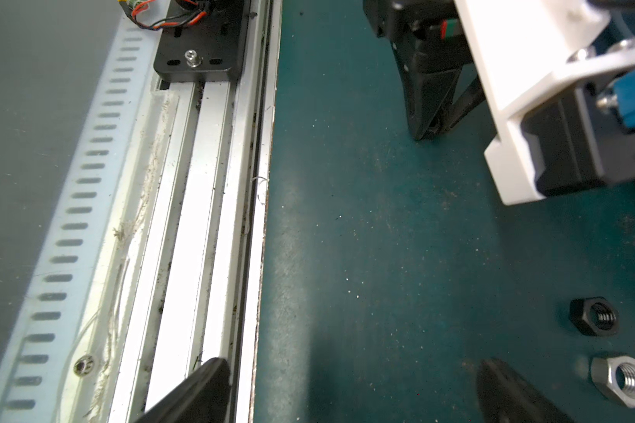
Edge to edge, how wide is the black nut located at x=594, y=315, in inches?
It's about 1.1 inches across.
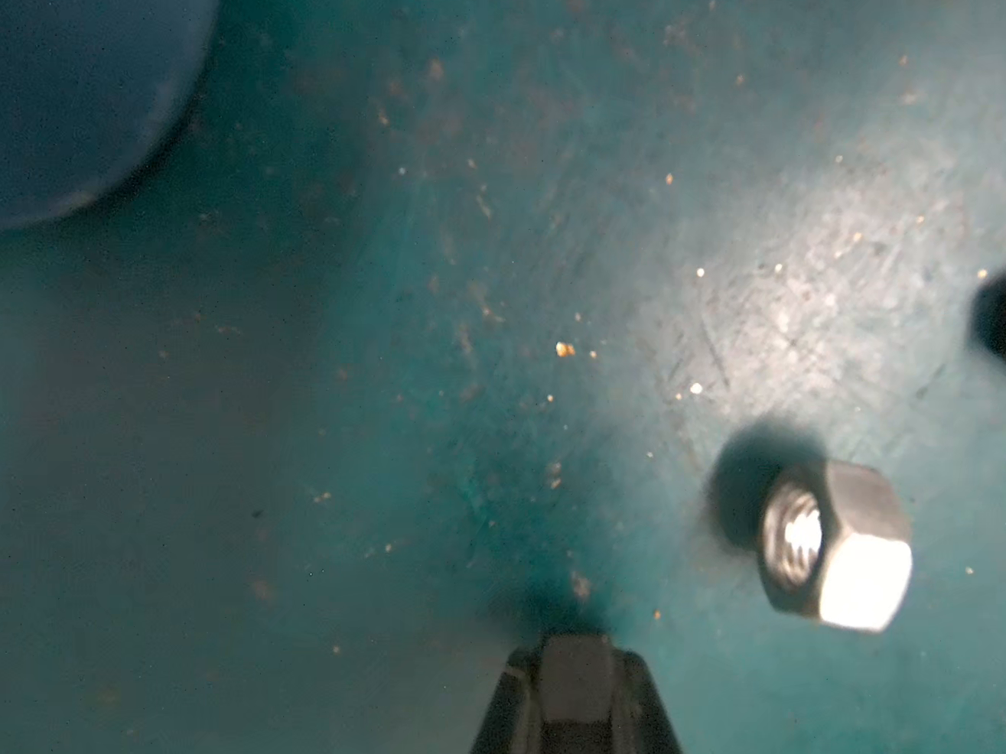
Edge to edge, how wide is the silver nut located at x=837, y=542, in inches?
It's about 0.9 inches across.
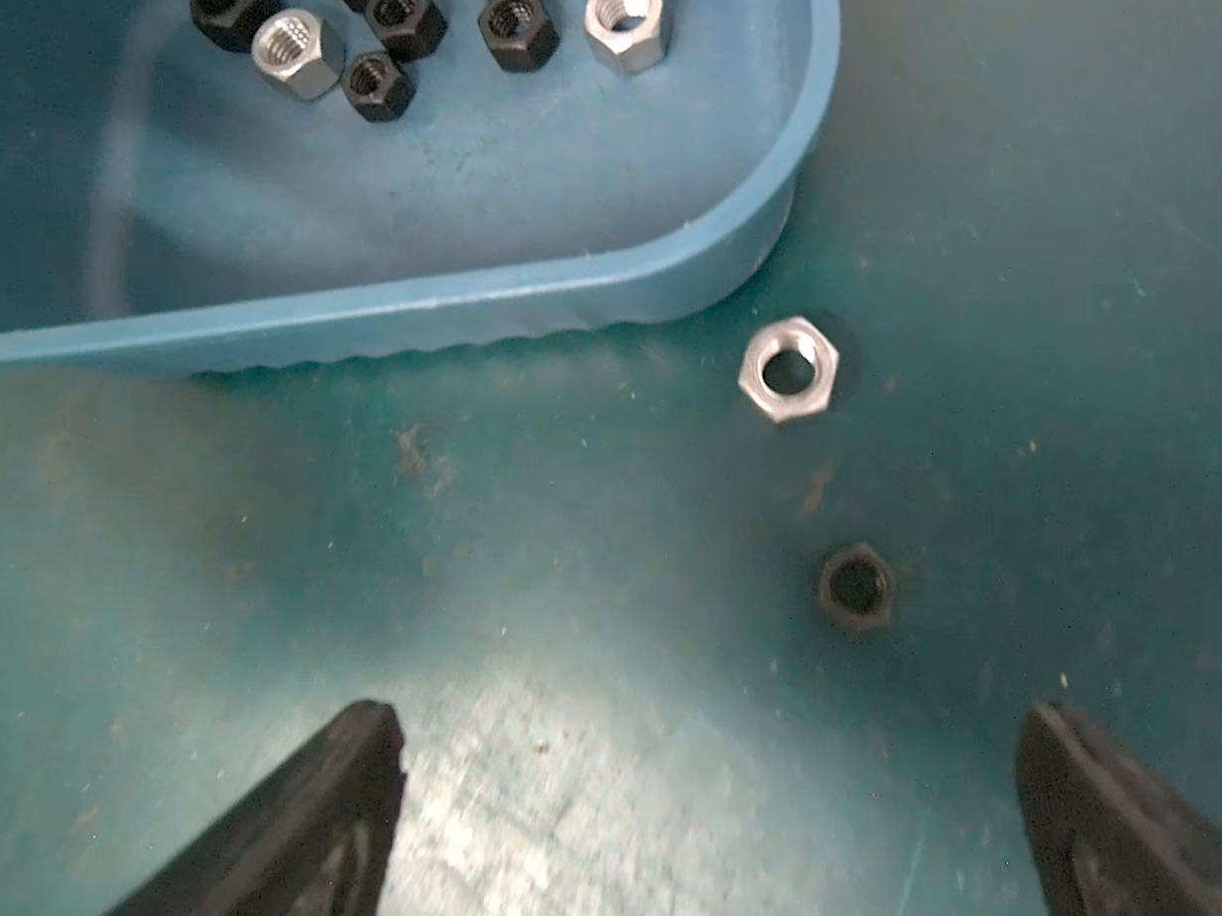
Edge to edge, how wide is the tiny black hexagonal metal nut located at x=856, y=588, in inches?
It's about 0.7 inches across.
